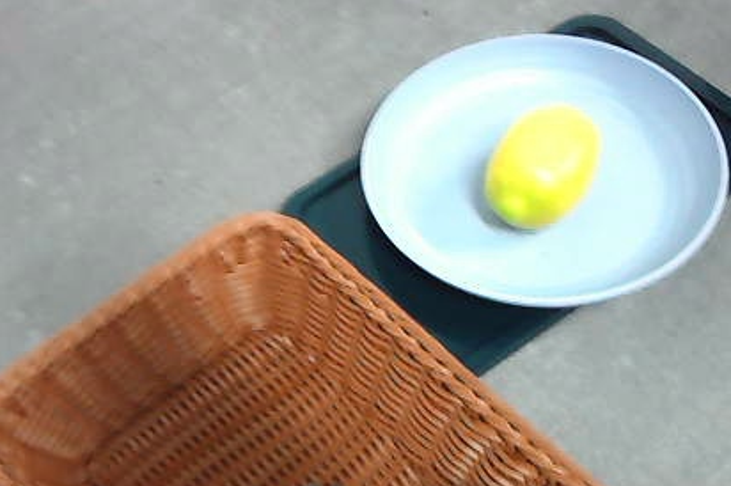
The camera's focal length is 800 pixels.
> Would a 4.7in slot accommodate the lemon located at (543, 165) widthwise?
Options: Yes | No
Yes
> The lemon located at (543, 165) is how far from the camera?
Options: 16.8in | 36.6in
16.8in
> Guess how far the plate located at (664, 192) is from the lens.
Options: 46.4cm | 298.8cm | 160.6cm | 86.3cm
46.4cm
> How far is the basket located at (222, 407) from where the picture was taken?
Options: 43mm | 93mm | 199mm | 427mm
427mm
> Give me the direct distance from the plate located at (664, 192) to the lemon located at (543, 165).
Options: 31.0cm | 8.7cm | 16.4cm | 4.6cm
8.7cm
